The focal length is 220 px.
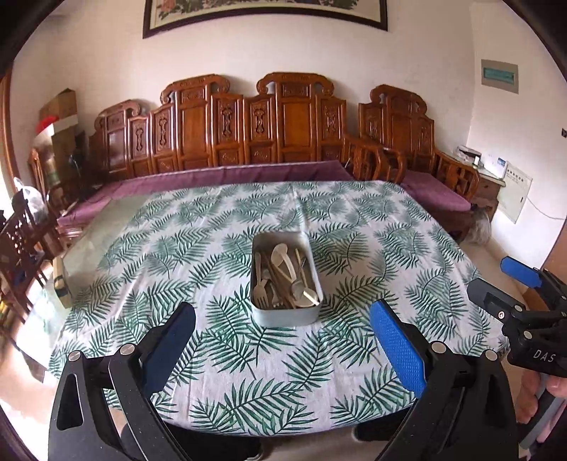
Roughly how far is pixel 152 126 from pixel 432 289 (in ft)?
5.890

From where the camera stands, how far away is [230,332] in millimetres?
350

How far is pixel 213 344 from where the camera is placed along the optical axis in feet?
1.076

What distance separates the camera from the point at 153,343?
0.241 ft

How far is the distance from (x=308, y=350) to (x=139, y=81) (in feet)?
6.271

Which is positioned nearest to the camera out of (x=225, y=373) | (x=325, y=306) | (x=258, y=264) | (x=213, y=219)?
(x=225, y=373)

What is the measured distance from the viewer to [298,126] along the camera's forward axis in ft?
4.291

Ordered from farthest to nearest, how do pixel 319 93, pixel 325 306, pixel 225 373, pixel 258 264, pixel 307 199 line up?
pixel 319 93, pixel 307 199, pixel 258 264, pixel 325 306, pixel 225 373

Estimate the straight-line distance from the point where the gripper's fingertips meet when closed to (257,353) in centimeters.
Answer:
24.3

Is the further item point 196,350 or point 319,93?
point 319,93

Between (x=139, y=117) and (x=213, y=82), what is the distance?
0.621 meters

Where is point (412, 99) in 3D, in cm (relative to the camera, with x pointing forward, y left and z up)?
(119.3, -99.7, 109.4)

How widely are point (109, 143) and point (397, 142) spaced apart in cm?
226.4

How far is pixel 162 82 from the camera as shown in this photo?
1.078 meters

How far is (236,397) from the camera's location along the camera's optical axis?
0.258 m

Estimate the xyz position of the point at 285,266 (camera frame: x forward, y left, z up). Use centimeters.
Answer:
(46.3, -0.6, -5.4)

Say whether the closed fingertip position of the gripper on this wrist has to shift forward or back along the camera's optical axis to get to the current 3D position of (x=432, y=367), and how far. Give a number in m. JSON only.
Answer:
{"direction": "back", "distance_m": 0.072}

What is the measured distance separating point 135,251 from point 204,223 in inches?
8.90

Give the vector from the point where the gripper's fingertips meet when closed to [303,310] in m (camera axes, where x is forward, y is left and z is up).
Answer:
(0.203, -0.033, -0.075)

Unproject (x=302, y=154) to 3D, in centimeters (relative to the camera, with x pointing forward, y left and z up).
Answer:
(139.3, -13.0, 58.7)

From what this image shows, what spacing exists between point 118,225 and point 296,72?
1367mm

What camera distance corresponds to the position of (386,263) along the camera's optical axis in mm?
486

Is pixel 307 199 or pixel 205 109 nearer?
pixel 307 199

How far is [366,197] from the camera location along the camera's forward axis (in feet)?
2.491

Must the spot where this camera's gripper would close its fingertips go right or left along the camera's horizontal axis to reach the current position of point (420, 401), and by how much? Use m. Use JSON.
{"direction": "right", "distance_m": 0.043}

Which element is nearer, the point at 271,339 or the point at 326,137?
the point at 271,339

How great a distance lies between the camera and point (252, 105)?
1.236 meters
